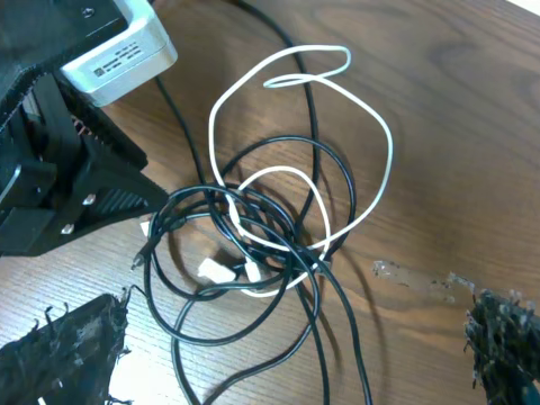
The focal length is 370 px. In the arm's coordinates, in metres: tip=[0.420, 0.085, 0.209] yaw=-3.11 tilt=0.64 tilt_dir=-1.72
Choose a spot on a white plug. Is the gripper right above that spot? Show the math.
White plug: pixel (210, 270)
Going straight down, the gripper lands at: (256, 293)
Offset right in the picture ≈ -0.038 m
Offset up in the picture ≈ 0.019 m
Picture right, in the arm's axes = (cos(yaw), sin(yaw)) = (cos(-3.11), sin(-3.11)) = (-1.000, -0.032)
Picture up, in the arm's axes = (-sin(yaw), cos(yaw)) = (0.032, -1.000)
Move = offset right × picture right + offset up × picture up = -0.038 × (-1.000, -0.032) + 0.019 × (0.032, -1.000) = (0.039, -0.018) m
Target = tip + move = (0.420, 0.085) + (0.039, -0.018) = (0.459, 0.067) m
Length of the move = √(0.039² + (-0.018)²) = 0.043 m
Lined up (within 0.02 m)? 0.043 ≥ 0.02, so no
